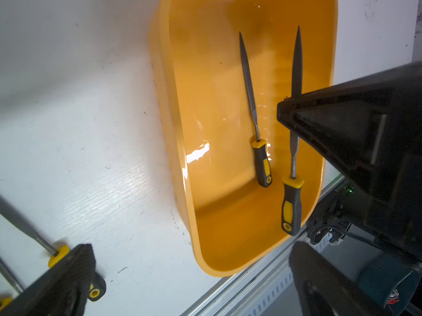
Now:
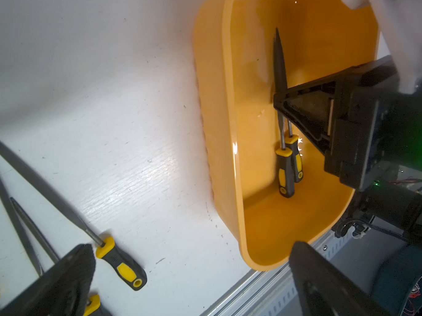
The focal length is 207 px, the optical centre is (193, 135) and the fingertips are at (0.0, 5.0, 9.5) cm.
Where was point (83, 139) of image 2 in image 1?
[33, 145]
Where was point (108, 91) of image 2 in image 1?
[59, 96]
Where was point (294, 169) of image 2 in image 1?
[262, 173]
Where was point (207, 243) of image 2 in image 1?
[174, 252]
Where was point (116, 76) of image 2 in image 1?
[69, 82]
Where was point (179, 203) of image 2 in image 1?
[142, 210]
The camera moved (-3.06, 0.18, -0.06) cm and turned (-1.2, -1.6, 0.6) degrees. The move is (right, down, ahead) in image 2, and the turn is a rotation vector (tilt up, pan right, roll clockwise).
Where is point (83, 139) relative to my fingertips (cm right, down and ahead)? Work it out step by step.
In image 1: (33, 145)
Lens distortion: small
Without the rotation = (33, 145) rotated by (1.2, 1.6, -0.6) degrees = (42, 142)
Shift in x = 42 - 83 = -41 px
Pixels from centre = 42 - 193 = -151 px
Depth = (focal length * move right - pixels from centre * move ahead) / shift = (207 * (-3.06) - (-151) * (-0.06)) / (-41) = (-633.42 - 9.06) / (-41) = -642.48 / (-41) = 15.7 cm
Right of the camera = (x - centre x) * depth / focal length = (83 - 193) * 15.7 / 207 = -8.3 cm
Down from the camera = (y - centre y) * depth / focal length = (139 - 135) * 15.7 / 207 = 0.3 cm
From the fingertips = (right, down, depth) - fingertips = (-8.3, 0.3, 15.7) - (0.0, 5.0, 9.5) = (-8.3, -4.7, 6.2) cm
Would the fingertips close on that exact spot? no
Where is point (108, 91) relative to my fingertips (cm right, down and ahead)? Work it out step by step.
In image 1: (59, 96)
Lens distortion: small
Without the rotation = (59, 96) rotated by (1.2, 1.6, -0.6) degrees = (66, 94)
Shift in x = 66 - 108 = -42 px
Pixels from centre = 66 - 193 = -127 px
Depth = (focal length * move right - pixels from centre * move ahead) / shift = (207 * (-3.06) - (-127) * (-0.06)) / (-42) = (-633.42 - 7.62) / (-42) = -641.04 / (-42) = 15.3 cm
Right of the camera ≈ -6.3 cm
Down from the camera ≈ -3.1 cm
From the fingertips = (right, down, depth) - fingertips = (-6.3, -3.1, 15.3) - (0.0, 5.0, 9.5) = (-6.3, -8.1, 5.8) cm
Would the fingertips close on that exact spot? no
